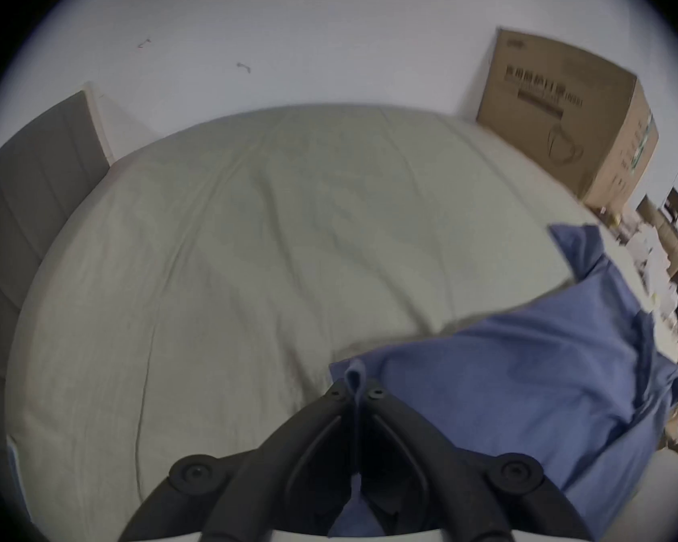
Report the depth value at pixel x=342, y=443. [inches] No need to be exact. about 3 in
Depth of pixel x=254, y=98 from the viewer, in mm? about 597 mm
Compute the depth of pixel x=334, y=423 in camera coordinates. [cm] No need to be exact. about 7 cm
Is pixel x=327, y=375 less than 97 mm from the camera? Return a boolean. false
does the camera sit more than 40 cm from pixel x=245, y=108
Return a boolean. true
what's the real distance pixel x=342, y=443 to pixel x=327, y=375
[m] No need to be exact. about 0.06 m
